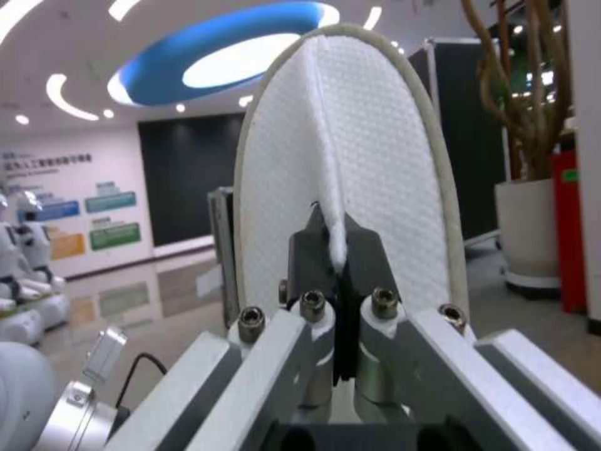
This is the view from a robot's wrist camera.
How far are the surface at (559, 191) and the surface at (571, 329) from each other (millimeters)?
488 millimeters
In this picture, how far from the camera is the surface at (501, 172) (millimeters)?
2528 millimeters
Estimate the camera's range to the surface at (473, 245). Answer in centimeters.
255.2 centimeters
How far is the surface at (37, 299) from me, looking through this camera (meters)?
2.638 meters
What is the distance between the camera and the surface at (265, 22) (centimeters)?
423.5 centimeters
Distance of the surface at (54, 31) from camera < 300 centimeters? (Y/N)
N
